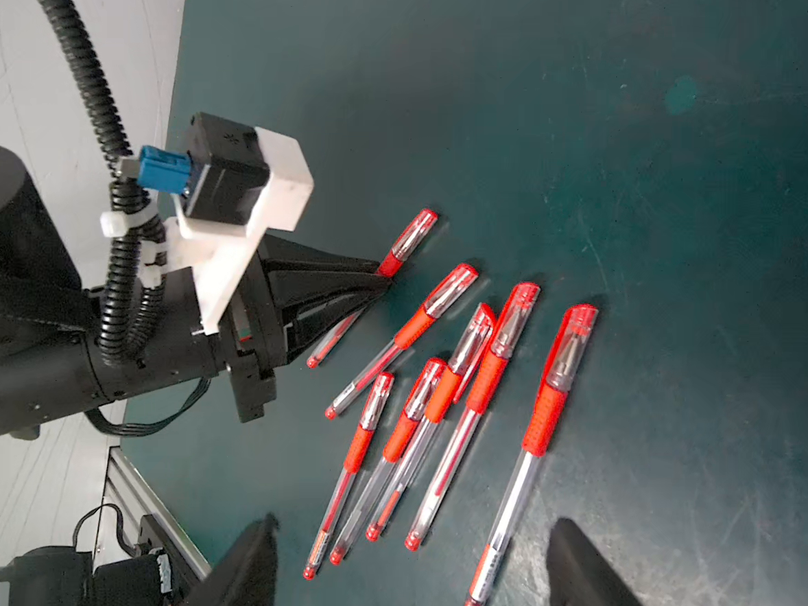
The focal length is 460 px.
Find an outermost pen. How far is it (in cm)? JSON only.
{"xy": [380, 389], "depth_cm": 28.0}
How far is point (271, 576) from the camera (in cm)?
9.4
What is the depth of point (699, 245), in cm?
17.6
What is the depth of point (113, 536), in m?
0.64
